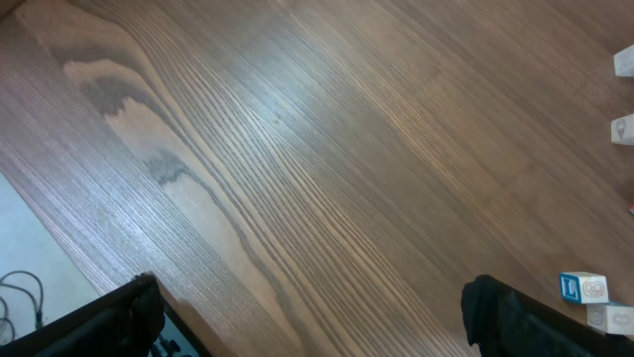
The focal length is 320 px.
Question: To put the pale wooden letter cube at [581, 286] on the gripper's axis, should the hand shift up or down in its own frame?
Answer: down

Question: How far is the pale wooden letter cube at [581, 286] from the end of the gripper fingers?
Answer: ~409 millimeters

